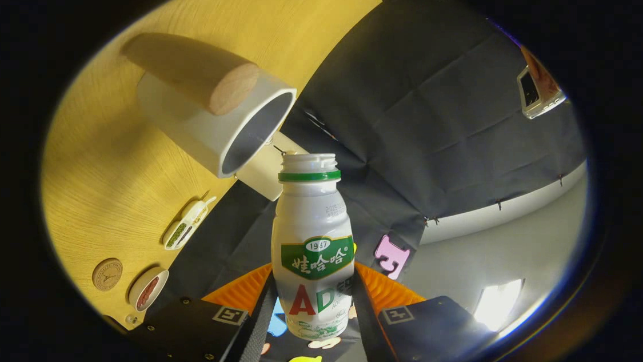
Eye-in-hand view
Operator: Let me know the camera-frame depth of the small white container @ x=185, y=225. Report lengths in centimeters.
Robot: 37.1 cm
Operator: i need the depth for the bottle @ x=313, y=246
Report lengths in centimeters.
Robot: 9.7 cm
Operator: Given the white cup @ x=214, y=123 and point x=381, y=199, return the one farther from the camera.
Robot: point x=381, y=199
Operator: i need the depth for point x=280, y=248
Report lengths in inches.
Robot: 4.0 in
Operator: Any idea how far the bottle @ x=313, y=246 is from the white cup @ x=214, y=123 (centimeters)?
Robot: 11.4 cm
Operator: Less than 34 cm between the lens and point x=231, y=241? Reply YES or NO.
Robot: NO
